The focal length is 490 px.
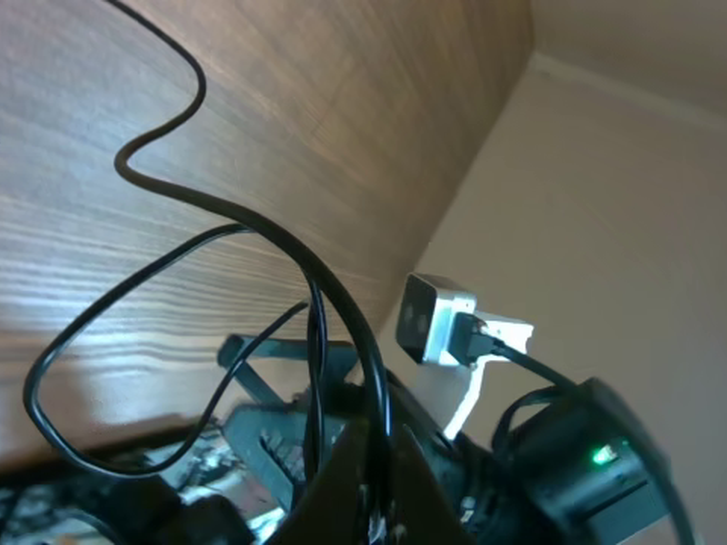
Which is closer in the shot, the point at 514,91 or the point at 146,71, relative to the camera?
the point at 146,71

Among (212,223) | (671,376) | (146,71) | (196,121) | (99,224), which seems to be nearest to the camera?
(146,71)

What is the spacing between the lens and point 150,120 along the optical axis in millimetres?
347

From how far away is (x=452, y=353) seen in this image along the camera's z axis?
0.247m

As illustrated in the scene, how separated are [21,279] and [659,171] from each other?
2.787ft

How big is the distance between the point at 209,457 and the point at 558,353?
56.4 centimetres

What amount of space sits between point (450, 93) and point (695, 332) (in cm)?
52.9

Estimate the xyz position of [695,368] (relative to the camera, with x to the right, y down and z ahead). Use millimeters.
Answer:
(517, 150, 739)

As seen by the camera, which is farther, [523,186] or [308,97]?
[523,186]

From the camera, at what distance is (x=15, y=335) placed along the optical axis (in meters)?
0.345

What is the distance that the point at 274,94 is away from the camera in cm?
43.0

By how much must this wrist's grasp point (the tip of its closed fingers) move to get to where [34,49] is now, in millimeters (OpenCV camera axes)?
(-181, -155, 176)

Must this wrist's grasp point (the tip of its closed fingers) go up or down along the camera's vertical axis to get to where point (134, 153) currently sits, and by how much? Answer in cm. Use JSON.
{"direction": "up", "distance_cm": 11.7}

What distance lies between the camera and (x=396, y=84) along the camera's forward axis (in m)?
0.573

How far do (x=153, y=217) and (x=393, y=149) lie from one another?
0.342 m

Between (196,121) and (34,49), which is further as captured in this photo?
(196,121)

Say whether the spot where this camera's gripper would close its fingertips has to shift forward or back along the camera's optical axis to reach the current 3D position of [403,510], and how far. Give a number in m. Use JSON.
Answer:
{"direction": "back", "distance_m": 0.035}

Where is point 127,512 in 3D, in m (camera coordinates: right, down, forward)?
(-0.207, 0.212, 0.436)

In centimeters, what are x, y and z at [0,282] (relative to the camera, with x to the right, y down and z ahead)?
(-23.1, 0.6, 31.8)

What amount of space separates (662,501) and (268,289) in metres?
0.435

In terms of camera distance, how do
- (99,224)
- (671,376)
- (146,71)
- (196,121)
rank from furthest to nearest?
(671,376)
(196,121)
(99,224)
(146,71)

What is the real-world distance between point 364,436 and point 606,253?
0.819 meters

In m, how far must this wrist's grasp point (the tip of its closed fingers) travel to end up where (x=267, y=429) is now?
0.112

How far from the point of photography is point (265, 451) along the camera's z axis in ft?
0.642

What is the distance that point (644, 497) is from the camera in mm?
232

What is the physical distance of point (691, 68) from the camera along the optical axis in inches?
27.02

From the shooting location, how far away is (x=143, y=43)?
1.040 ft
